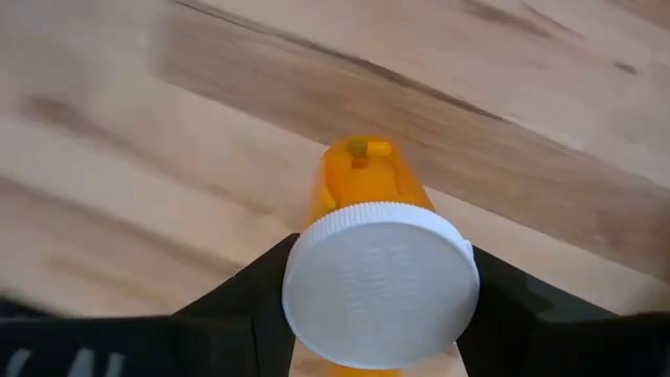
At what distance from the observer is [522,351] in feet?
0.203

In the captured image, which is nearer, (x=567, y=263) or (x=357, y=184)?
(x=357, y=184)

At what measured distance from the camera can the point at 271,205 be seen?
7.31 inches

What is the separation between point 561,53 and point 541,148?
0.041m

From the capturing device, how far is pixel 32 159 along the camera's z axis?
0.620ft

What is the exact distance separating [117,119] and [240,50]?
7.7cm

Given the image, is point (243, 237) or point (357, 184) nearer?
point (357, 184)

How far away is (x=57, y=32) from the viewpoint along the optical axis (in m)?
0.161

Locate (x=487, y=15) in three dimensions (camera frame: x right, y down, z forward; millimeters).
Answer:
(59, -72, 141)

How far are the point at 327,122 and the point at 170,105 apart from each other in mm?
79

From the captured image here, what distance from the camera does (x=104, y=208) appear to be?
19.7cm

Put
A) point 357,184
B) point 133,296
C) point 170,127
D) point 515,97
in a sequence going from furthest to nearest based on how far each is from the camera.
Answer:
point 133,296
point 170,127
point 515,97
point 357,184

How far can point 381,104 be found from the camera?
15.9cm

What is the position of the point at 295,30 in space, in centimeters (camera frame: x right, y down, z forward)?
(-2.1, -7.0, 15.1)

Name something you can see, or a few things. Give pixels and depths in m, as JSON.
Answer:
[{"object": "orange medicine bottle", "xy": [366, 183], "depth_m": 0.098}]

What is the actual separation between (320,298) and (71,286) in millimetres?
233

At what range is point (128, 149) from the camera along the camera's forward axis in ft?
0.593

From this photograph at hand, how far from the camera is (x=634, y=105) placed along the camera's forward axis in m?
0.148
